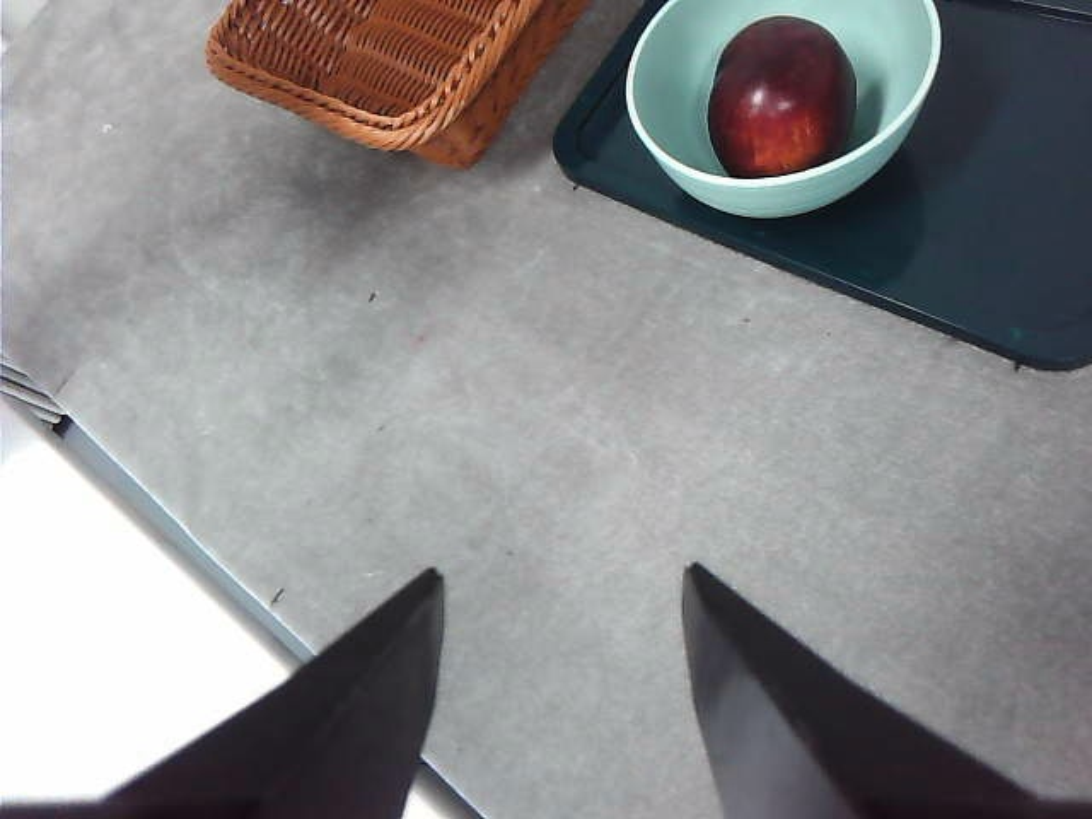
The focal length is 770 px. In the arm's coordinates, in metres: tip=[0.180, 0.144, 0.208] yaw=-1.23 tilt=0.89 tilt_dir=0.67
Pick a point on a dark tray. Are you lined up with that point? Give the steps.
Dark tray: at (973, 256)
Going straight down, the gripper lands at: (749, 701)
Offset right in the image ≈ 0.105 m
Offset up in the image ≈ 0.162 m
Image right, in the arm's axes = (cos(yaw), sin(yaw)) = (cos(-1.23), sin(-1.23)) = (0.334, -0.942)
Image up, in the arm's axes = (-sin(yaw), cos(yaw)) = (0.942, 0.334)
Move = offset right × image right + offset up × image up = 0.105 × (0.334, -0.942) + 0.162 × (0.942, 0.334) = (0.188, -0.045) m
New position = tip + move = (0.180, 0.144) + (0.188, -0.045) = (0.368, 0.099) m
Length of the move = √(0.188² + (-0.045)²) = 0.193 m
Lined up (within 0.02 m)? 0.193 ≥ 0.02, so no
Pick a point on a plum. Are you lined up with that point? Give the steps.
Plum: at (782, 98)
Going straight down, the gripper lands at: (749, 701)
Offset right in the image ≈ 0.045 m
Offset up in the image ≈ 0.210 m
Image right, in the arm's axes = (cos(yaw), sin(yaw)) = (cos(-1.23), sin(-1.23)) = (0.334, -0.942)
Image up, in the arm's axes = (-sin(yaw), cos(yaw)) = (0.942, 0.334)
Move = offset right × image right + offset up × image up = 0.045 × (0.334, -0.942) + 0.210 × (0.942, 0.334) = (0.213, 0.028) m
New position = tip + move = (0.180, 0.144) + (0.213, 0.028) = (0.393, 0.172) m
Length of the move = √(0.213² + 0.028²) = 0.215 m
Lined up (within 0.02 m)? 0.215 ≥ 0.02, so no
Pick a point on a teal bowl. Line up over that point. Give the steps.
Teal bowl: at (674, 128)
Going straight down, the gripper lands at: (749, 701)
Offset right in the image ≈ -0.001 m
Offset up in the image ≈ 0.231 m
Image right, in the arm's axes = (cos(yaw), sin(yaw)) = (cos(-1.23), sin(-1.23)) = (0.334, -0.942)
Image up, in the arm's axes = (-sin(yaw), cos(yaw)) = (0.942, 0.334)
Move = offset right × image right + offset up × image up = -0.001 × (0.334, -0.942) + 0.231 × (0.942, 0.334) = (0.217, 0.078) m
New position = tip + move = (0.180, 0.144) + (0.217, 0.078) = (0.397, 0.222) m
Length of the move = √(0.217² + 0.078²) = 0.231 m
Already lined up (within 0.02 m)? 0.231 ≥ 0.02, so no
